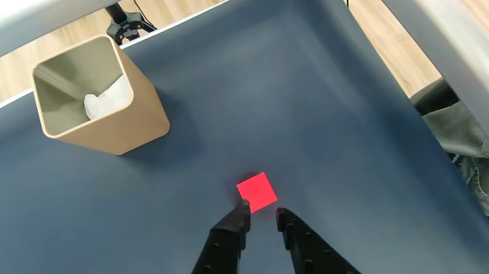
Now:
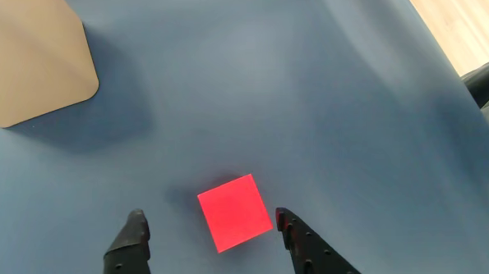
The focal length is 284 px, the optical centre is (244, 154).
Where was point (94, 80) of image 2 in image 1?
moved
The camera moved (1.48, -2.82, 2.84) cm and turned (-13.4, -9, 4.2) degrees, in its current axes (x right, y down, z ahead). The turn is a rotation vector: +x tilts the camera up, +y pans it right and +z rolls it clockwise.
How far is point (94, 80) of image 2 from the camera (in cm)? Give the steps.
Same point in image 1: it moved, so can't triangulate
Depth ≈ 20.1 cm
